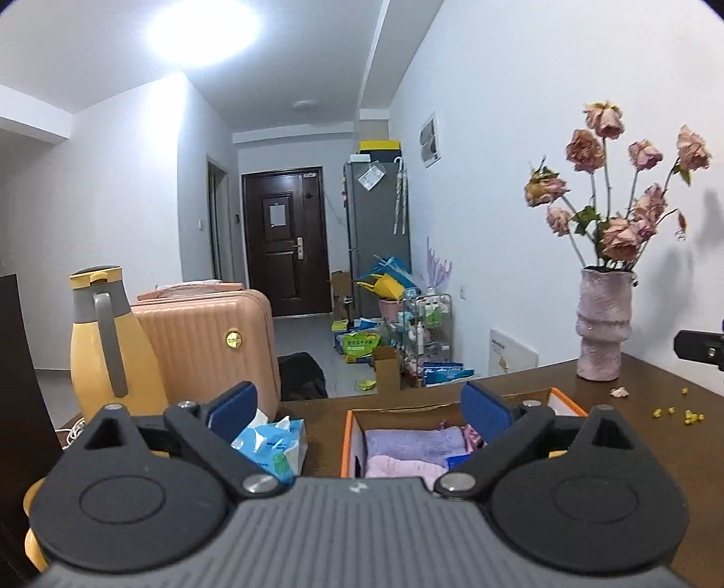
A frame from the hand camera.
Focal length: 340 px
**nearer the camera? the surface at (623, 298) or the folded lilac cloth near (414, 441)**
folded lilac cloth near (414, 441)

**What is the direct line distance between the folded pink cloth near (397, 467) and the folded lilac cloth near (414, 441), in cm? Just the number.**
7.2

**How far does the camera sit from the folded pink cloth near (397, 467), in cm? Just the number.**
37.6

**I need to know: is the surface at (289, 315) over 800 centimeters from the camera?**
No

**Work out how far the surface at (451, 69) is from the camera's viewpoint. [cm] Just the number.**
163.9

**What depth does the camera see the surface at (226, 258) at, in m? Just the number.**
4.019

